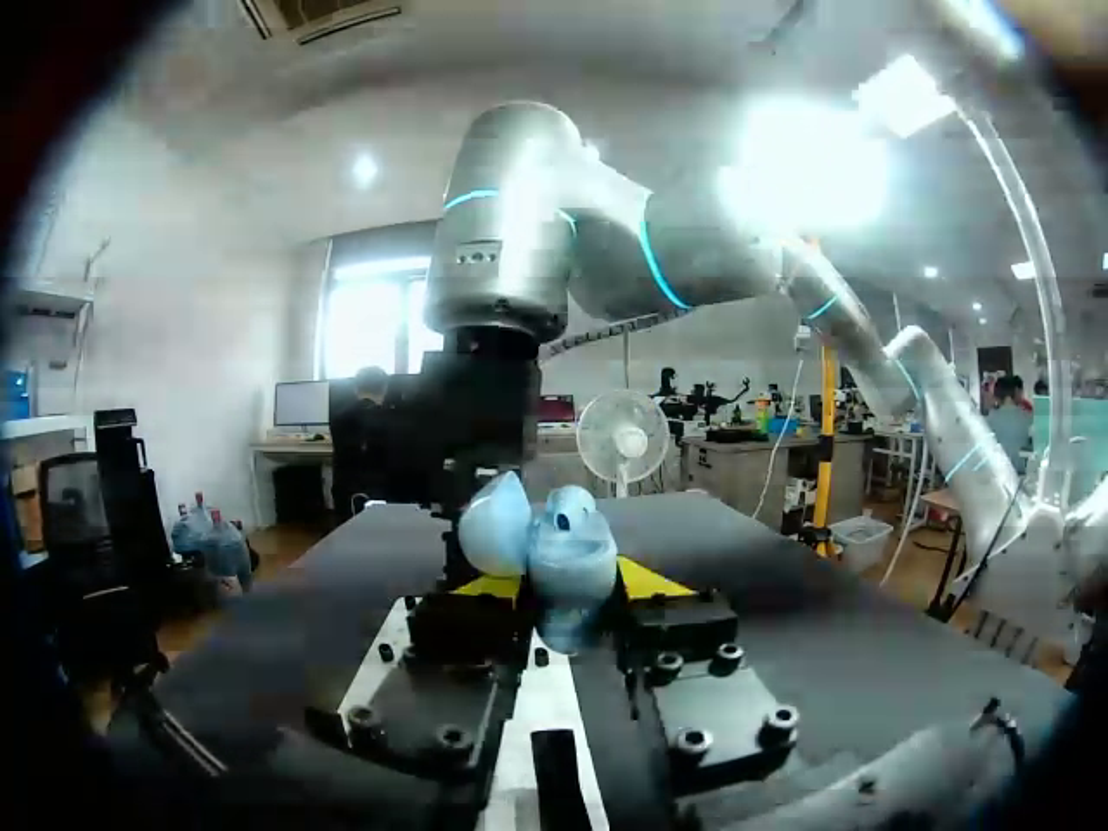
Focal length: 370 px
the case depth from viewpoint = 9 centimetres
